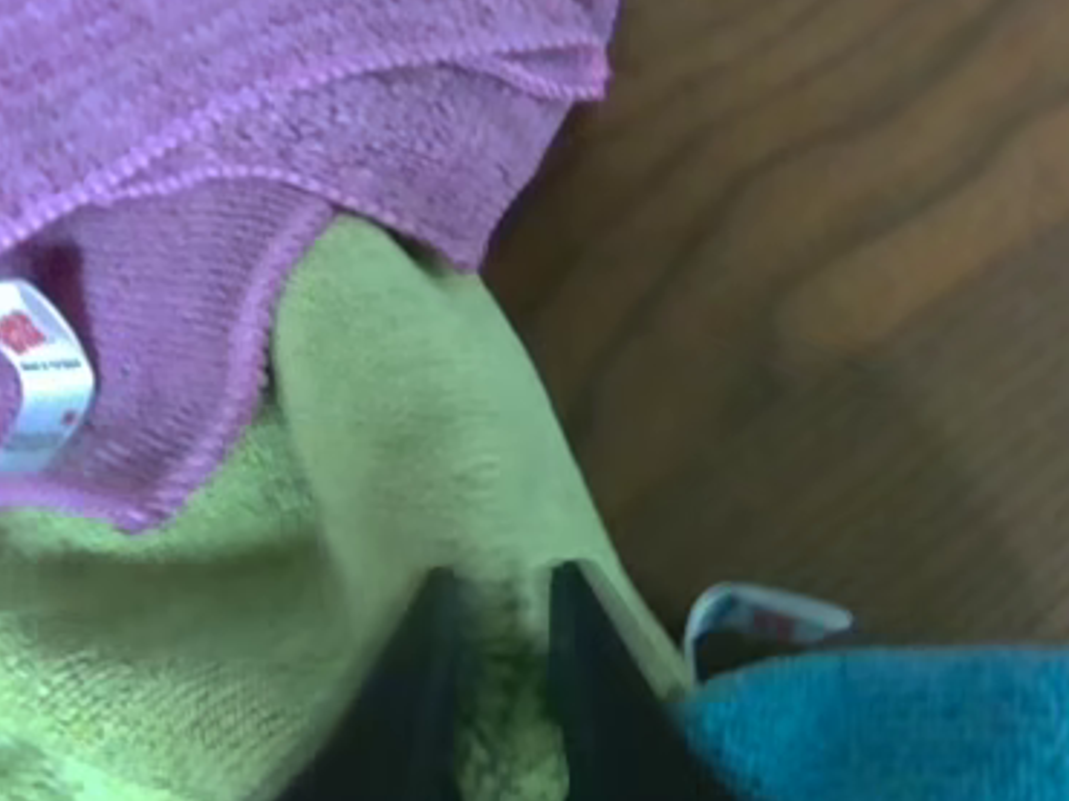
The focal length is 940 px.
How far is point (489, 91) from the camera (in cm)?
17.0
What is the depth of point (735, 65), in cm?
21.0
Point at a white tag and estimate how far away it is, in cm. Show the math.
Location: (1, 307)
Opposite edges: (6, 283), (51, 462)
Apparent span = sqrt((51 - 6)^2 + (462 - 283)^2) = 185 px
True span ≈ 3.2 cm
Depth = focal length * true span / apparent span = 940 * 3.2 / 185 = 16.3 cm
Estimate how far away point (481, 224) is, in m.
0.16
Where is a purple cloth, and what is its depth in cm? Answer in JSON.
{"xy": [174, 13], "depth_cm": 15.6}
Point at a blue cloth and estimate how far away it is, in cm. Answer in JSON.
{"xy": [946, 733], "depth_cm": 11.0}
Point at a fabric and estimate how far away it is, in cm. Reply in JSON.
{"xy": [117, 672], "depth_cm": 14.7}
